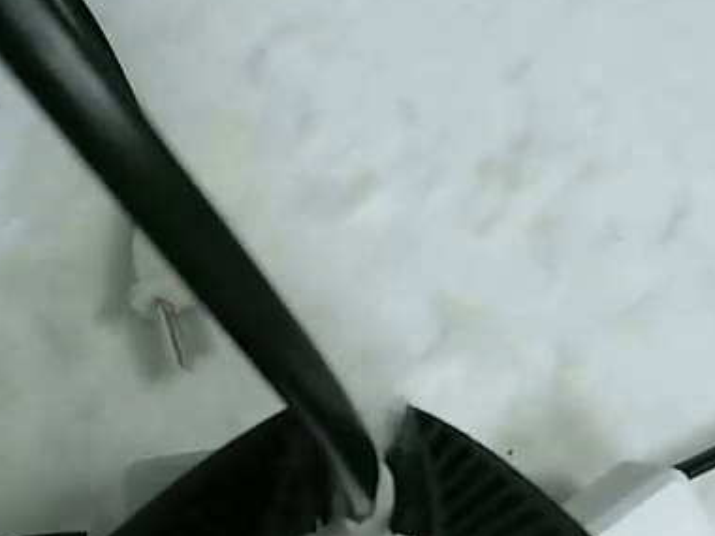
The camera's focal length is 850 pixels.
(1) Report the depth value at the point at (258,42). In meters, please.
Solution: 0.212 meters
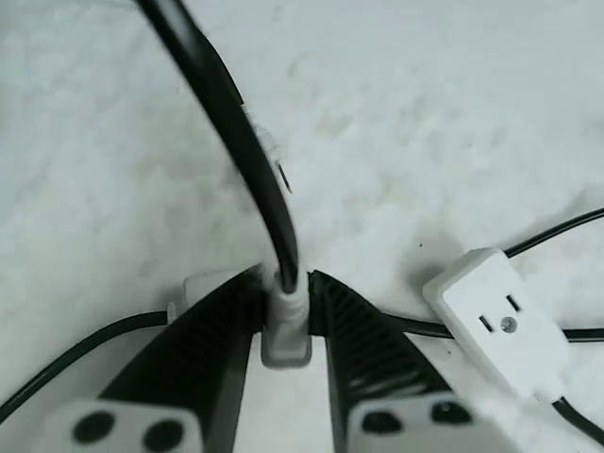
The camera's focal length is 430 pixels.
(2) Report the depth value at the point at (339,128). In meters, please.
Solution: 0.207 meters
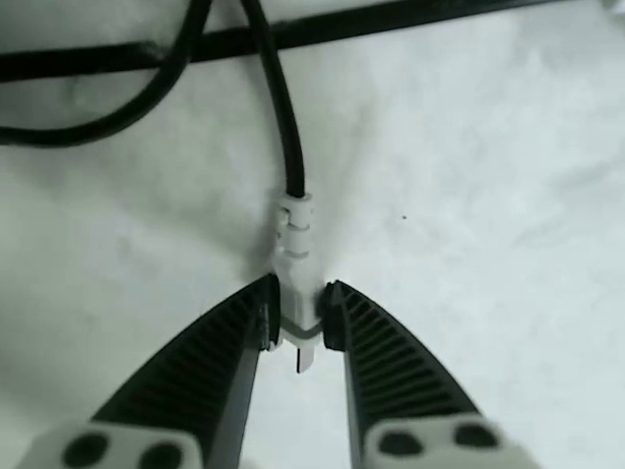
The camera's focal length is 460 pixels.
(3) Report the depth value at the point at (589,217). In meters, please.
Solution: 0.112 meters
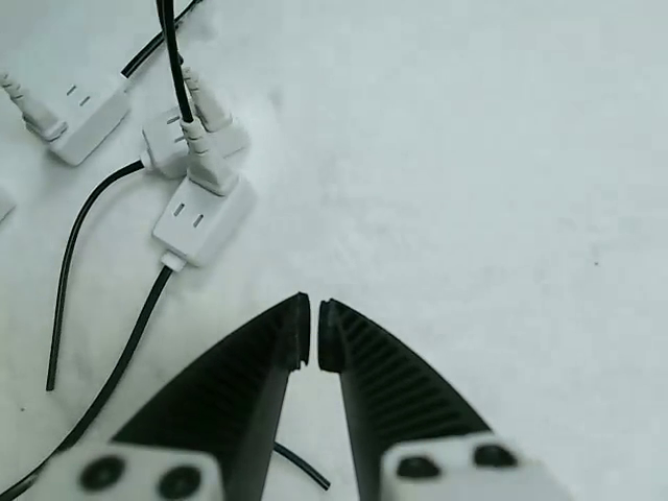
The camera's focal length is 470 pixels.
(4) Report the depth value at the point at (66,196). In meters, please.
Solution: 0.262 meters
